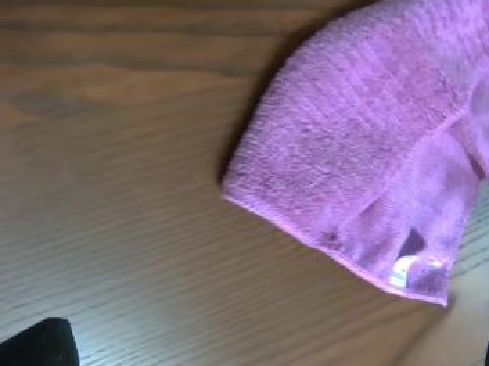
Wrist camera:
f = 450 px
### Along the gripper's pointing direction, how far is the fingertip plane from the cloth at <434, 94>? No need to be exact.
18 cm

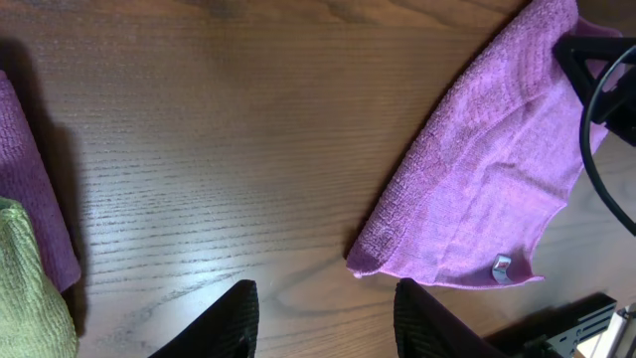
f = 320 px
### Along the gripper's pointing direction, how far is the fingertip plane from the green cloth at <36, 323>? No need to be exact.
4 cm

